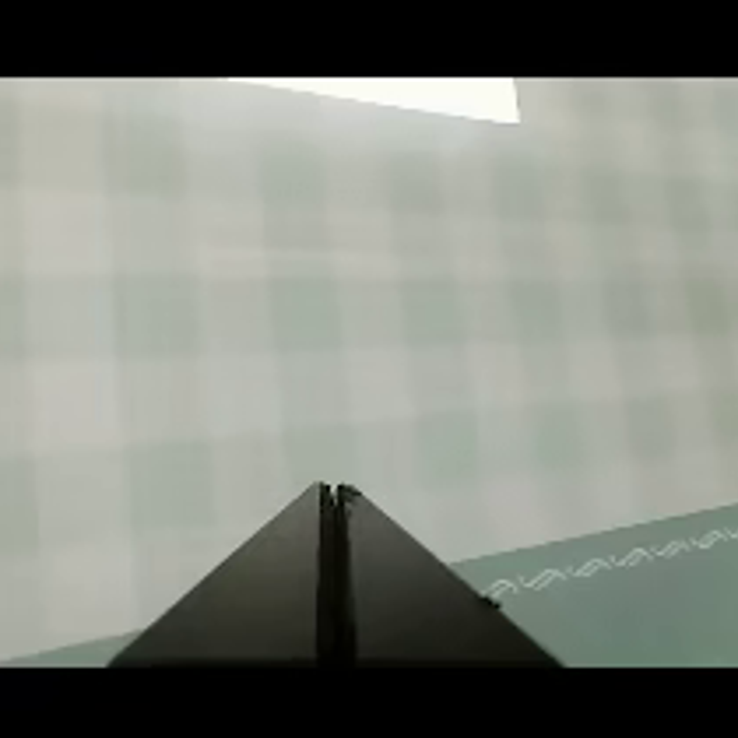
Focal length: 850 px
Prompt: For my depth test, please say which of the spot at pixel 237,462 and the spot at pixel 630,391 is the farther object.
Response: spot at pixel 630,391

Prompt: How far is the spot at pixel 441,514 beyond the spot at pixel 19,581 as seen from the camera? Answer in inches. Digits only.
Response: 4.2

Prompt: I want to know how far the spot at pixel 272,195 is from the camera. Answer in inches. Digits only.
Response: 17.5

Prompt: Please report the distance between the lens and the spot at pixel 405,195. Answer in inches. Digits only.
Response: 19.2

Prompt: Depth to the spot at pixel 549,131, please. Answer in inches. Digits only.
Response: 21.9

